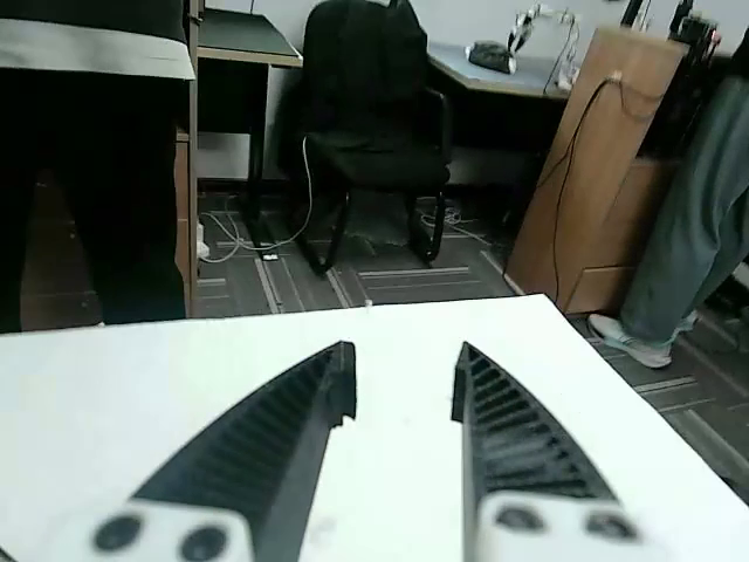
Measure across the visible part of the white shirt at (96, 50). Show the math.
True span ≈ 4.9 cm
Edges: (95, 72), (98, 30)
Span in pixels = √((98 - 95)² + (72 - 30)²) = 42 px
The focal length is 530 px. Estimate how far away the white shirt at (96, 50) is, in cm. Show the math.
Depth = focal length · true span / span in pixels = 530 · 4.9 / 42 = 61.8 cm
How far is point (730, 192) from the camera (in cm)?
141.9
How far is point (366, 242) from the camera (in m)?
2.006
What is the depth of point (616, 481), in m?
0.428
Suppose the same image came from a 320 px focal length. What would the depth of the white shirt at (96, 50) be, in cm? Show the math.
Depth = focal length · true span / span in pixels = 320 · 4.9 / 42 = 37.3 cm
